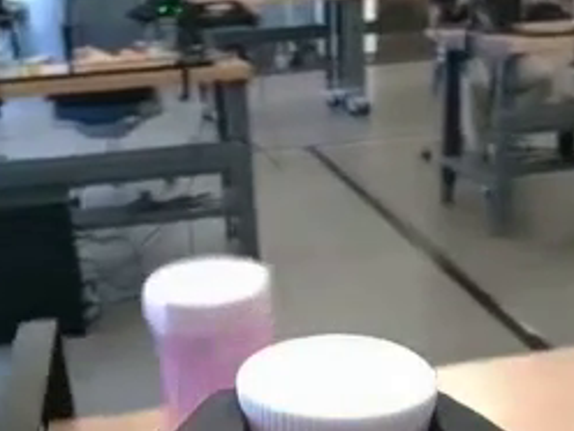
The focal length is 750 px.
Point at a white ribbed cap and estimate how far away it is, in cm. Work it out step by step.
Pixel: (334, 392)
Edges: (239, 402), (433, 402)
Apparent size = 433 - 239 = 194 px
True size ≈ 2.5 cm
Depth = focal length × true size / apparent size = 750 × 2.5 / 194 = 9.7 cm
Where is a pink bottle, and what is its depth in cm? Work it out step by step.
Pixel: (207, 295)
Edges: (158, 348), (272, 325)
Apparent size = √((272 - 158)² + (348 - 325)²) = 116 px
True size ≈ 2.4 cm
Depth = focal length × true size / apparent size = 750 × 2.4 / 116 = 15.5 cm
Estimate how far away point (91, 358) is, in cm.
239.3
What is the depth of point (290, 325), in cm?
248.2
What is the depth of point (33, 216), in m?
2.42
